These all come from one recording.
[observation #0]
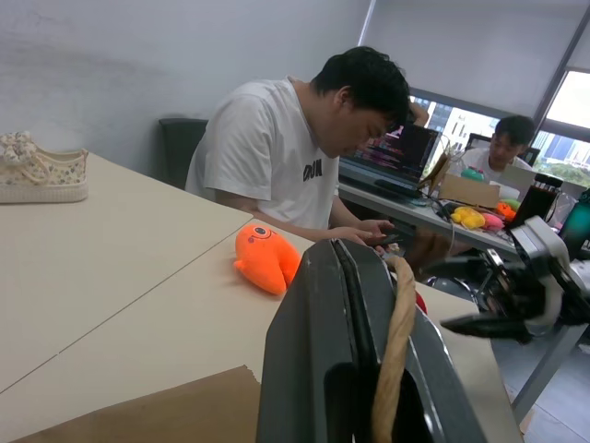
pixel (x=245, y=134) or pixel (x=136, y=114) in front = pixel (x=245, y=134)
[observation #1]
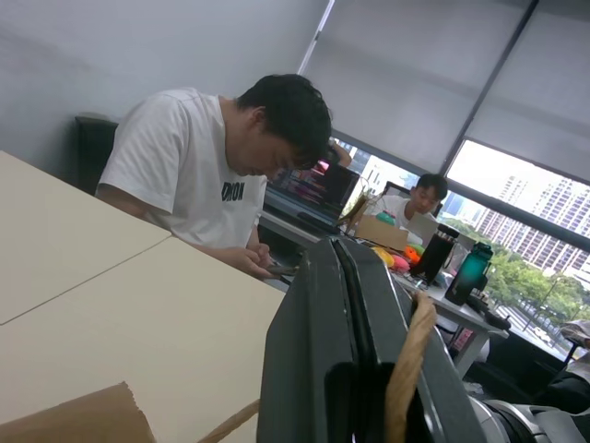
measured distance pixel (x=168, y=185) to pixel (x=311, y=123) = 0.351 m
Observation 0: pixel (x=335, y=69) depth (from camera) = 0.820 m
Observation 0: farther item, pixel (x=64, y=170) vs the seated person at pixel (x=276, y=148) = the seated person at pixel (x=276, y=148)
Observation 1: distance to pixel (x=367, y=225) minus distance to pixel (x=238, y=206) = 0.425 m
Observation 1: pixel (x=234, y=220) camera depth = 1.029 m
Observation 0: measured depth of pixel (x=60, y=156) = 0.567 m
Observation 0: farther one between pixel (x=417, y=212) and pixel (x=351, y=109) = pixel (x=417, y=212)
